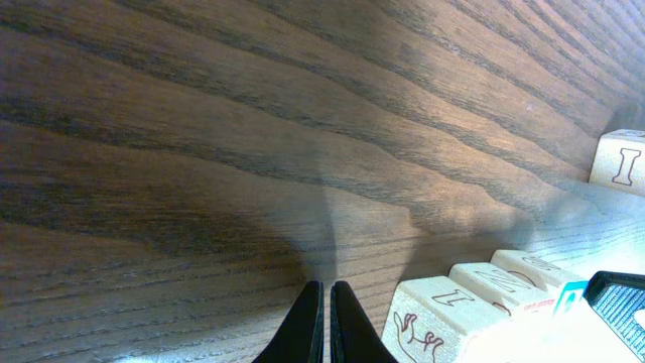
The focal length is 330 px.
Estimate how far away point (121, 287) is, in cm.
7.0
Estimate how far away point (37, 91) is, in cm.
5.4
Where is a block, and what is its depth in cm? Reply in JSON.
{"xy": [619, 161], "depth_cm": 17.9}
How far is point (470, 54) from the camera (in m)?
0.107
